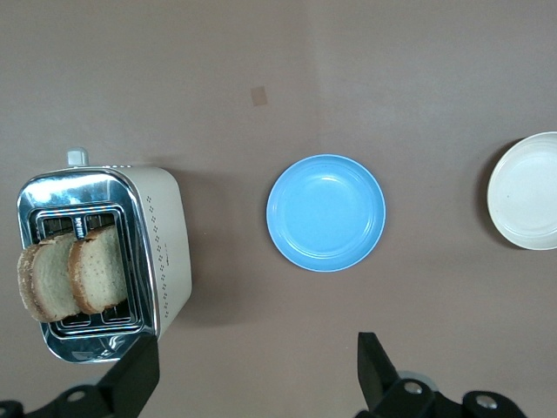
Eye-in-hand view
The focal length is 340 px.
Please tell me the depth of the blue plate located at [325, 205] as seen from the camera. 57.4 centimetres.
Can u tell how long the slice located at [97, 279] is 9.6 centimetres.
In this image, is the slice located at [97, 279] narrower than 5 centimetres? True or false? False.
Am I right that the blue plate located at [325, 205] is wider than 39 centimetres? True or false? False.
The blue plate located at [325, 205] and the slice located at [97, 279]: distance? 35.4 centimetres.
